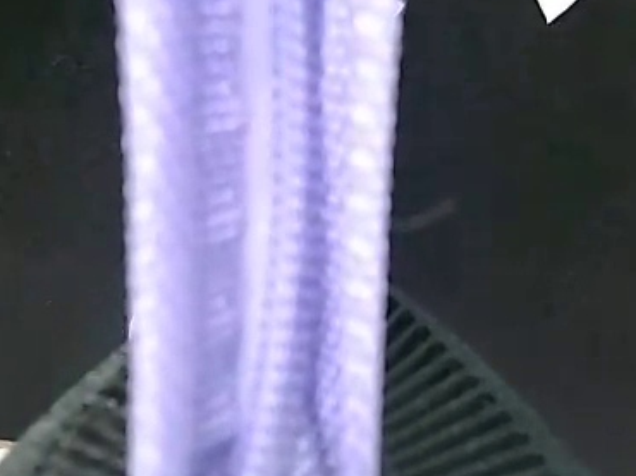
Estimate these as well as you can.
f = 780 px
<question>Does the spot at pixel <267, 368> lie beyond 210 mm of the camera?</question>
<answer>Nope</answer>
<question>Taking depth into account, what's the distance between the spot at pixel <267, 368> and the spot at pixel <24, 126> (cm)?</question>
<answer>approx 19.4 cm</answer>
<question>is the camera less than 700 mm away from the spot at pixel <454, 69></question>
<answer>Yep</answer>
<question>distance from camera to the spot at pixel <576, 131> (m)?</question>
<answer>Roughly 0.297 m from the viewpoint.</answer>
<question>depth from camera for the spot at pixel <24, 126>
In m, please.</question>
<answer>Approximately 0.257 m.</answer>
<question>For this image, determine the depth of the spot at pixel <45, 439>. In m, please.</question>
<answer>About 0.095 m.</answer>
